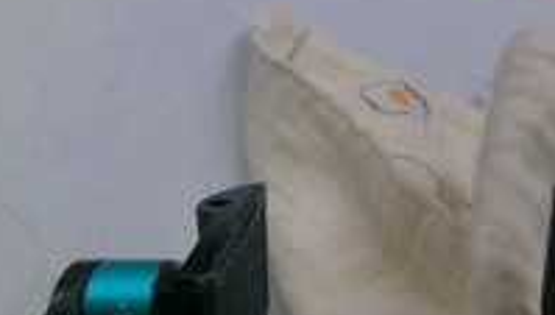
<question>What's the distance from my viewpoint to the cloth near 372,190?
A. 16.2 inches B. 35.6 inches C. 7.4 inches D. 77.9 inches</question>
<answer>C</answer>
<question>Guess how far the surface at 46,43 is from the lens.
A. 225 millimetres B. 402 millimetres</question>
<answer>A</answer>
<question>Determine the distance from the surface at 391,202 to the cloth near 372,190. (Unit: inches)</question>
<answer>0.3 inches.</answer>
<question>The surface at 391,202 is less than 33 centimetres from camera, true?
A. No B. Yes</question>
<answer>B</answer>
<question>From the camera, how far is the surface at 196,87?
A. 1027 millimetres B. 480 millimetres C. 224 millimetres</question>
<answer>C</answer>
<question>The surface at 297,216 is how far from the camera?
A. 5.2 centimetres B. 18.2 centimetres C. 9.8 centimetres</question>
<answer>B</answer>
